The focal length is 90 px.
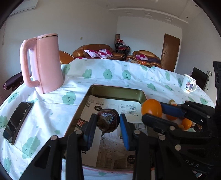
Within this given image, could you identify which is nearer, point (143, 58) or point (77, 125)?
point (77, 125)

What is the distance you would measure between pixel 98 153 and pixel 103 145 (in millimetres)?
20

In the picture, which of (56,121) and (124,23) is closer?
(56,121)

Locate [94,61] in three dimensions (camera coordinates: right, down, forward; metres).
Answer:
(-0.070, -0.167, 0.404)

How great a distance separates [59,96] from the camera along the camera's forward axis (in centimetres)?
23.7

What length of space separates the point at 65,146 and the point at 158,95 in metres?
0.34

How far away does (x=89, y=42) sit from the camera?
8.651 ft

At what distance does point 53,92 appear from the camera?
25.7 centimetres

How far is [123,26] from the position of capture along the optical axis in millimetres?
3412

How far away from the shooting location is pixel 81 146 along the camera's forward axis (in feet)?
0.21

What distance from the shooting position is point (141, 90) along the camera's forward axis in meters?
0.22

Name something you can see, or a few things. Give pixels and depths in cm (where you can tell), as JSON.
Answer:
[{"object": "paper-lined metal tin tray", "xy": [117, 90], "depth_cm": 23.6}, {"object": "black phone", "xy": [17, 121]}, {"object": "pink kettle", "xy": [43, 63], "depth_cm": 20.8}, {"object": "white mug", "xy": [188, 85]}, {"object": "dark wrinkled passion fruit", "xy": [108, 120], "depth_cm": 11.3}]

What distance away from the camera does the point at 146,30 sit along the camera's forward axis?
2.98m

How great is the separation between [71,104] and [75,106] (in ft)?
0.05

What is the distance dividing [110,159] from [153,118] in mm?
98

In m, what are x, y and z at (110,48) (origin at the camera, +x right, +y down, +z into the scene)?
(0.078, -2.004, 3.321)

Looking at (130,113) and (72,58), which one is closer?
(130,113)

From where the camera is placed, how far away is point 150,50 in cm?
341.2
